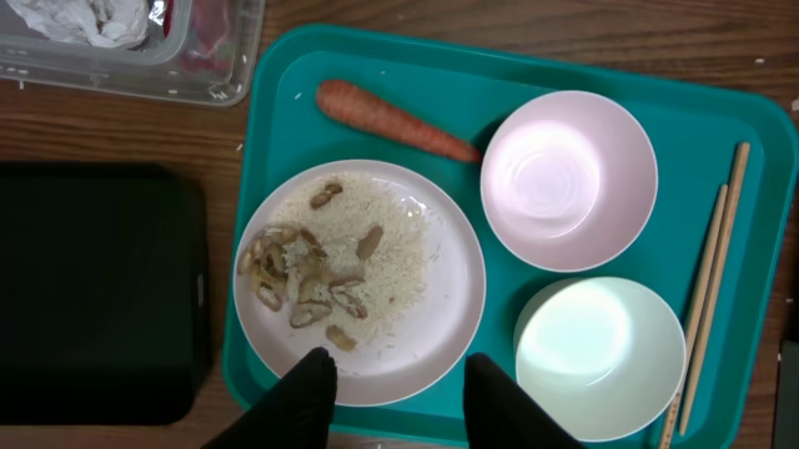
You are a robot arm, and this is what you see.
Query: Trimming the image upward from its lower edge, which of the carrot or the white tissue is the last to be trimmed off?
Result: the white tissue
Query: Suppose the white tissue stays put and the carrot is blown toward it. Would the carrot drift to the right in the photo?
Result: no
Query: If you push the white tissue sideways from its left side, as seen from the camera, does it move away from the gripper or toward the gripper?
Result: toward the gripper
